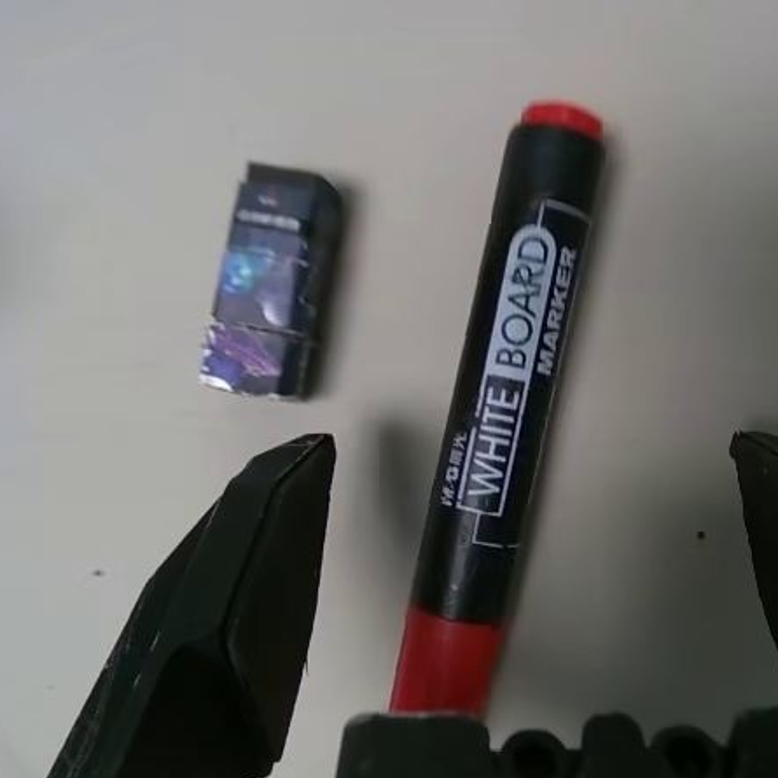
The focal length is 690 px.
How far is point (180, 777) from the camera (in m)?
0.072
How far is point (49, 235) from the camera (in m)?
0.142
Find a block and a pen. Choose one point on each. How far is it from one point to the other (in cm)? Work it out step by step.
Block: at (273, 282), depth ≈ 12.5 cm
Pen: at (509, 375), depth ≈ 12.0 cm
Gap across the image ≈ 4.6 cm
Depth gap = 12.5 - 12.0 = 0.5 cm
Total distance = sqrt(gap across the image^2 + depth gap^2) = sqrt(4.6^2 + 0.5^2) = 4.6 cm
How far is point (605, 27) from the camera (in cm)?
13.3
